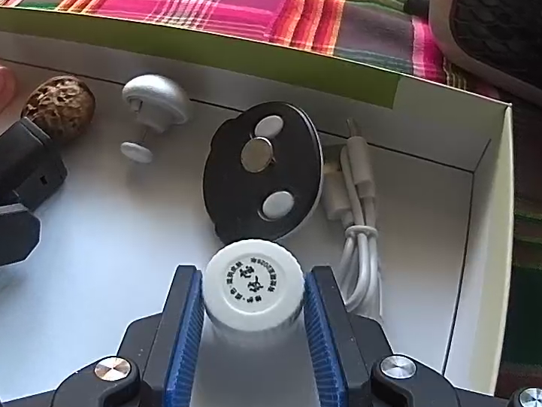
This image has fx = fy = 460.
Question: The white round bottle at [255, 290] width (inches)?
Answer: Just about 1.0 inches.

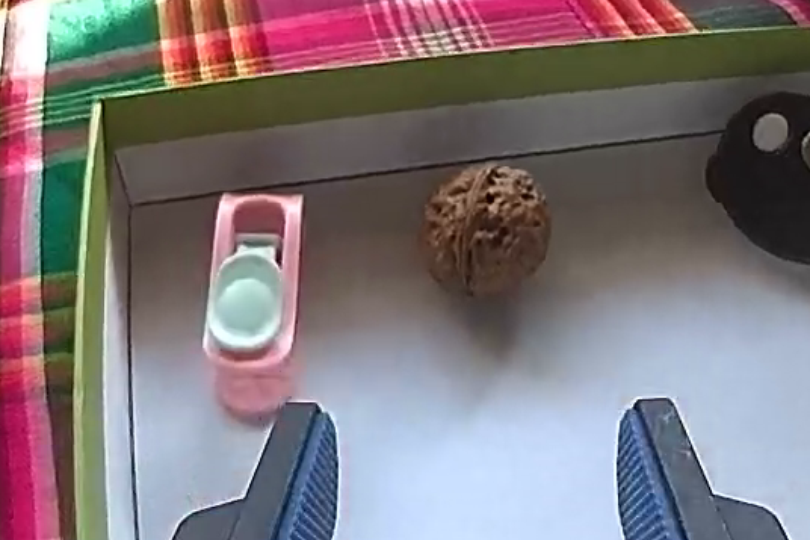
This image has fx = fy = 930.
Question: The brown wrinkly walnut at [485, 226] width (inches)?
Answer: Just about 1.1 inches.

